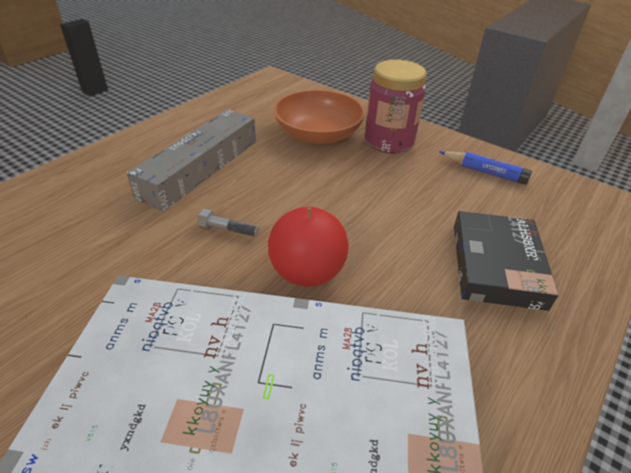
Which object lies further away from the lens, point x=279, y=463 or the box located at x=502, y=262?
The box located at x=502, y=262
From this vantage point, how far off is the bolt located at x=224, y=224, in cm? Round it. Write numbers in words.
Forty-seven centimetres
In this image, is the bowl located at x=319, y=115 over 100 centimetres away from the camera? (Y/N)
N
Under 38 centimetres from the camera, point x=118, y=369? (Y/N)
Y
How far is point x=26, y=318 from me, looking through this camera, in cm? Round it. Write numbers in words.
Thirty-nine centimetres
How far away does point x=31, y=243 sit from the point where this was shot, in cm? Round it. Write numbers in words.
Forty-six centimetres
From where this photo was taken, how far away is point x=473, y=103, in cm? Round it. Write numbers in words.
Two hundred twelve centimetres
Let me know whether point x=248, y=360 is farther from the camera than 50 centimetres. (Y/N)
N
